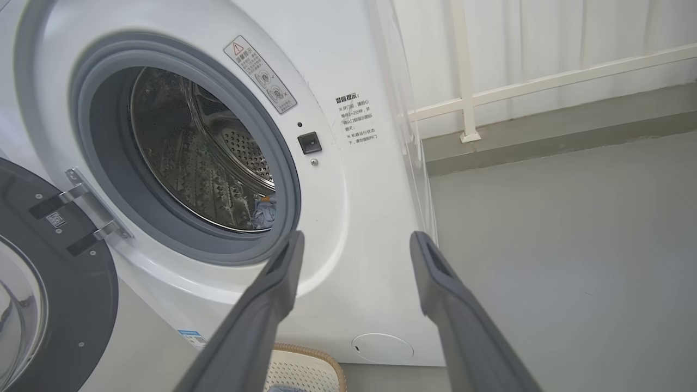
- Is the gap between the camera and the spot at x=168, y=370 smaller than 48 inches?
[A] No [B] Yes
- B
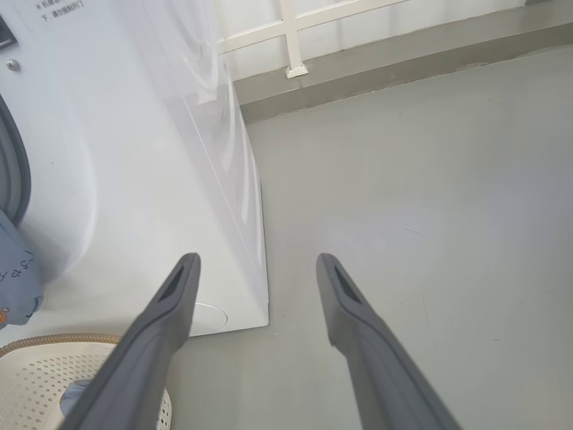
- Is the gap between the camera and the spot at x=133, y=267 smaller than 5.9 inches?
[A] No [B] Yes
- A
